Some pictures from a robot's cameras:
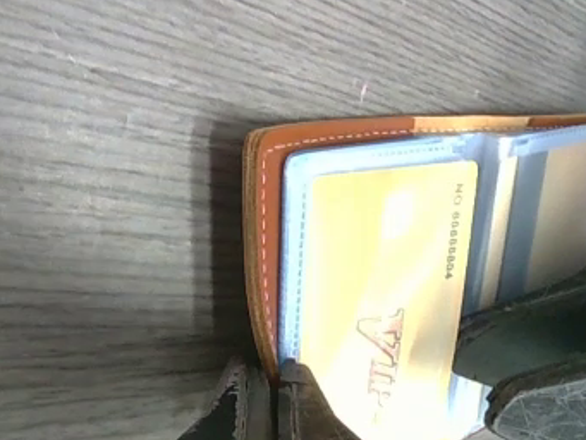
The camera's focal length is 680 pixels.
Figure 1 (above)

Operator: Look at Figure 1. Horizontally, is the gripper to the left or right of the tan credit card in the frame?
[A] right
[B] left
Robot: [B]
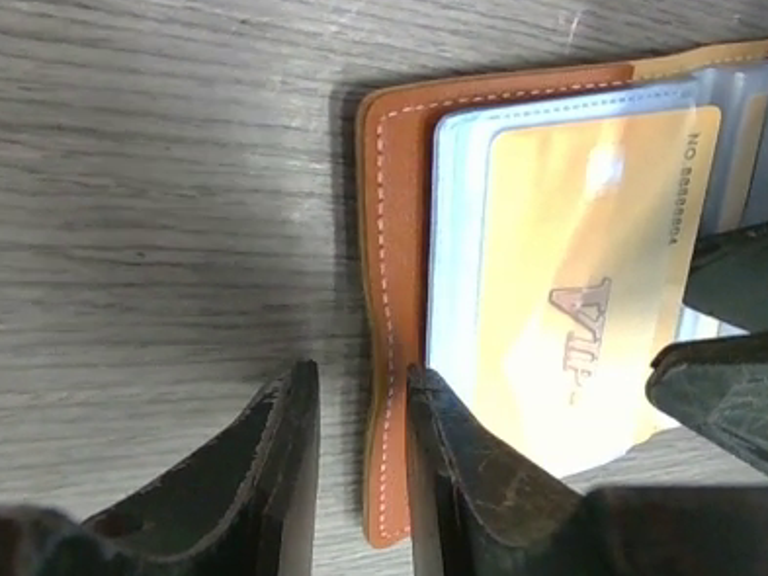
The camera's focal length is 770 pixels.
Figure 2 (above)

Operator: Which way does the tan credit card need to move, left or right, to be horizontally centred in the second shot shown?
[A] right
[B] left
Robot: [B]
